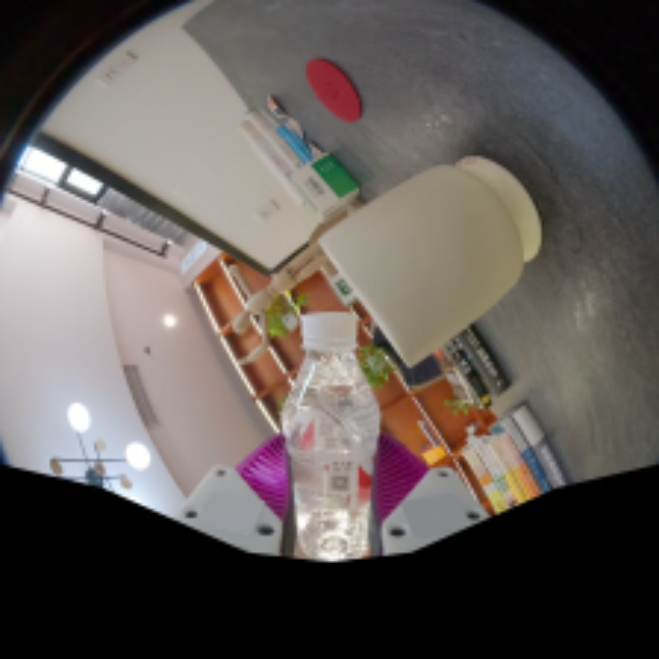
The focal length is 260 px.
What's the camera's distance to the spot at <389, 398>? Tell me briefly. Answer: Roughly 2.37 m.
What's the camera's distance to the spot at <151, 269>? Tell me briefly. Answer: Roughly 2.34 m.
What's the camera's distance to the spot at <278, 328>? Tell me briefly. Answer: Roughly 2.40 m.
